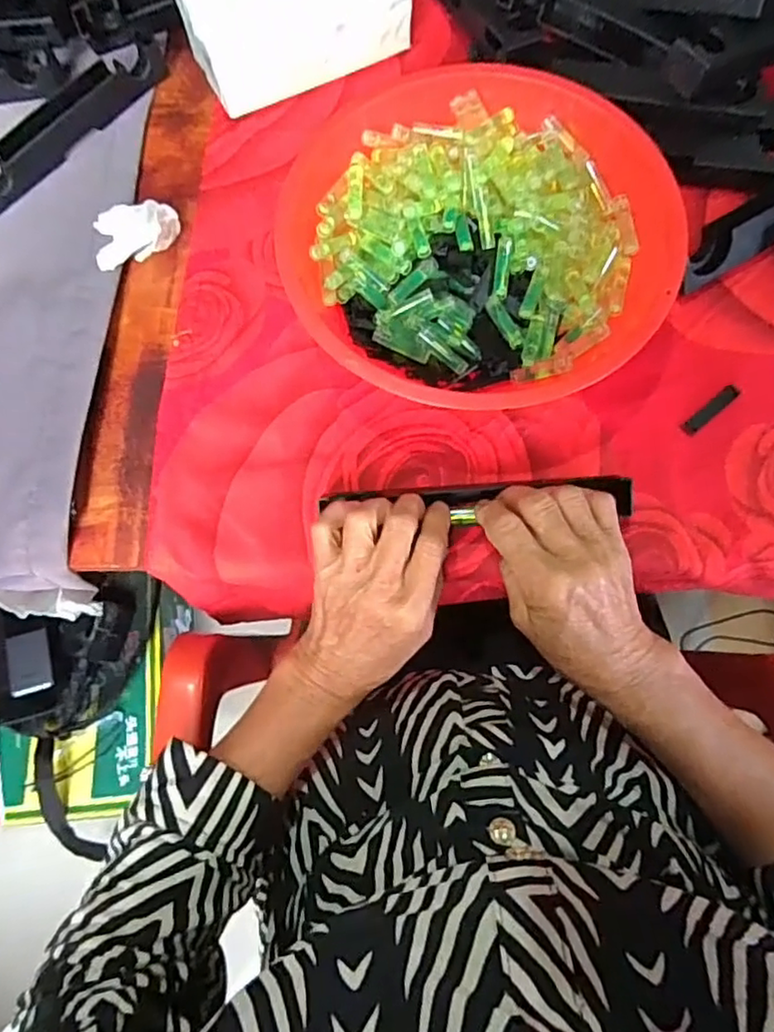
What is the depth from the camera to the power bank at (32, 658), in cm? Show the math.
Opposite edges: (24, 632), (33, 693)
True size across the view ≈ 7.8 cm
Apparent size = sqrt((33 - 24)^2 + (693 - 632)^2) = 62 px
Focal length ≈ 620 px
Distance = focal length * true size / apparent size = 620 * 7.8 / 62 = 78.0 cm
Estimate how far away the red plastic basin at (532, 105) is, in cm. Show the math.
Opposite edges: (275, 241), (690, 244)
True size across the view ≈ 28.6 cm
Apparent size = sqrt((690 - 275)^2 + (244 - 241)^2) = 415 px
Distance = focal length * true size / apparent size = 620 * 28.6 / 415 = 42.7 cm
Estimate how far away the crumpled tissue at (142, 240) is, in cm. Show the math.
Opposite edges: (93, 226), (180, 226)
True size across the view ≈ 6.5 cm
Apparent size = 180 - 93 = 87 px
Distance = focal length * true size / apparent size = 620 * 6.5 / 87 = 46.3 cm
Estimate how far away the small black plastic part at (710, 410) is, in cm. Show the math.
Opposite edges: (684, 433), (737, 387)
True size across the view ≈ 4.9 cm
Apparent size = sqrt((737 - 684)^2 + (433 - 387)^2) = 70 px
Distance = focal length * true size / apparent size = 620 * 4.9 / 70 = 43.4 cm
